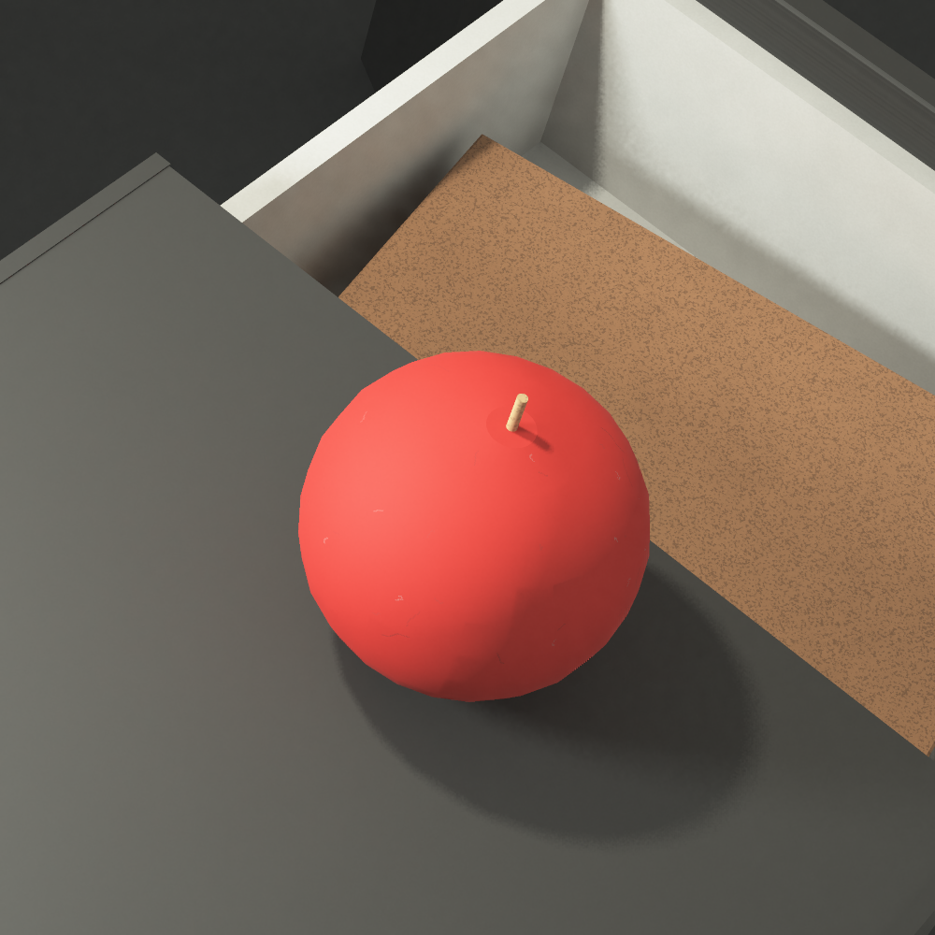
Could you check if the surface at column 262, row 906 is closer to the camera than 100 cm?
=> yes
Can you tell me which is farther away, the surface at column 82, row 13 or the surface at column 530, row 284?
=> the surface at column 82, row 13
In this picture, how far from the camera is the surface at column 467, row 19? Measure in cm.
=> 223.0 cm
